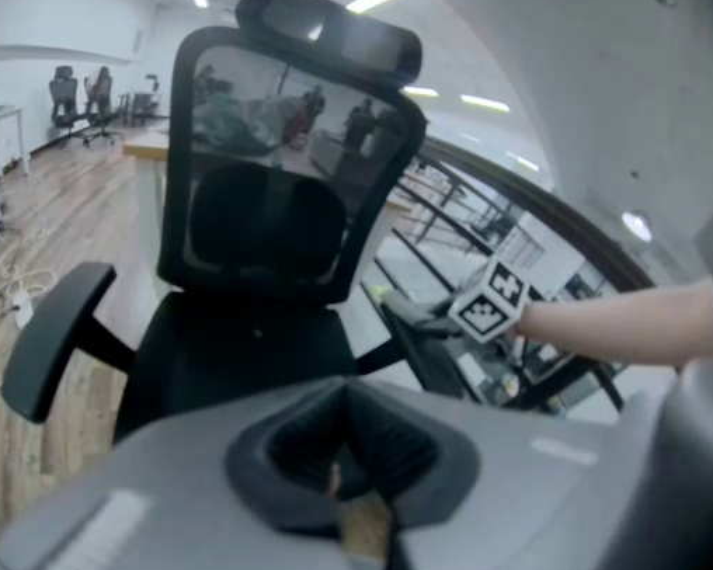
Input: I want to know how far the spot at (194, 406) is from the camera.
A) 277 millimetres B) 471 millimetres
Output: A)
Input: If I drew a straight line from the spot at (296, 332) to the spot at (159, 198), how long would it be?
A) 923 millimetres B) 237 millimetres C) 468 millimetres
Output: C)
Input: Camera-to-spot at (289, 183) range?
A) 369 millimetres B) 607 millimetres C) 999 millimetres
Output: A)
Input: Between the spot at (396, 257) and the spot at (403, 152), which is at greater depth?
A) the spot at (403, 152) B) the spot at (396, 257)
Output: B)
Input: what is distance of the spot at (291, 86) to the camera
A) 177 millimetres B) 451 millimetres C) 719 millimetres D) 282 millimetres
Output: D)
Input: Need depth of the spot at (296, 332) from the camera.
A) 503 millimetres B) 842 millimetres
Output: A)
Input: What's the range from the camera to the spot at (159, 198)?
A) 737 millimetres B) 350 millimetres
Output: B)
